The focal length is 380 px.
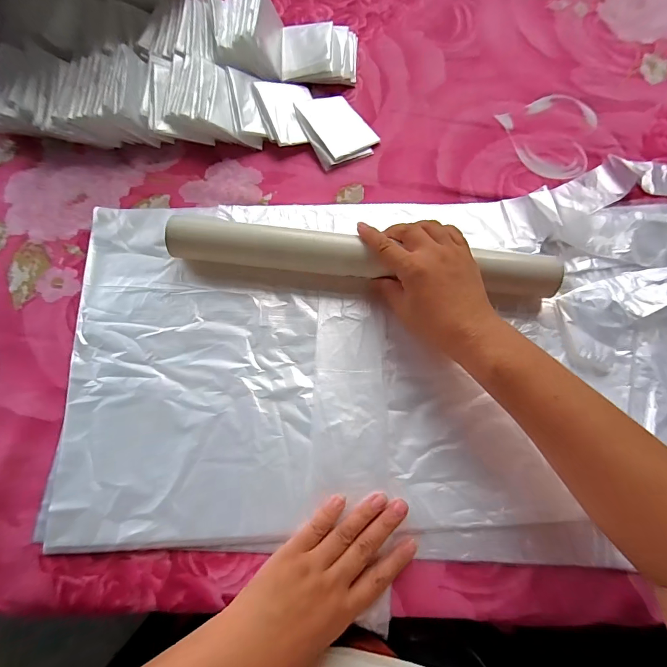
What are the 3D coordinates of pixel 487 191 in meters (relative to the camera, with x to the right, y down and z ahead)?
(0.168, -0.155, 0.411)

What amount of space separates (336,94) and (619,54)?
14.47 inches

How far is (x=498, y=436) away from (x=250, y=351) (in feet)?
0.75

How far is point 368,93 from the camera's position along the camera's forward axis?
18.01 inches

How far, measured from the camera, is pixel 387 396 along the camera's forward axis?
331 millimetres

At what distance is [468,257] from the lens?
0.31 metres

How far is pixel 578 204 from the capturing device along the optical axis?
40.5 cm

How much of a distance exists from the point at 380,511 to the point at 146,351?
245 millimetres

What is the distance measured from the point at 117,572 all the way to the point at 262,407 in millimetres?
164

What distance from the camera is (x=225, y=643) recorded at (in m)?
0.24

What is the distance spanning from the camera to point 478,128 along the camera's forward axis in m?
0.44

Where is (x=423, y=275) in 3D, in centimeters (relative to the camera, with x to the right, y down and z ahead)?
(7.0, -4.6, 29.5)

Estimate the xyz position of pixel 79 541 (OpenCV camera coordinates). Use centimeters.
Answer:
(-19.9, 16.3, 29.5)

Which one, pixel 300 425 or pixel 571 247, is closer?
pixel 300 425

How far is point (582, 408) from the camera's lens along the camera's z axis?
25.0cm

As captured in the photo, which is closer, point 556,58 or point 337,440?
point 337,440

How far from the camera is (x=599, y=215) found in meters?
0.39

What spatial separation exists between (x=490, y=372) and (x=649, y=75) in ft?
1.62

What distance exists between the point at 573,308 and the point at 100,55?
557 mm

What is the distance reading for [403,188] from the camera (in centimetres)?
41.2

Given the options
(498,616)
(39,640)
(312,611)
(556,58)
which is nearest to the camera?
(312,611)

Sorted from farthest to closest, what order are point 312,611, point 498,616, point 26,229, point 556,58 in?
point 556,58 > point 26,229 > point 498,616 > point 312,611
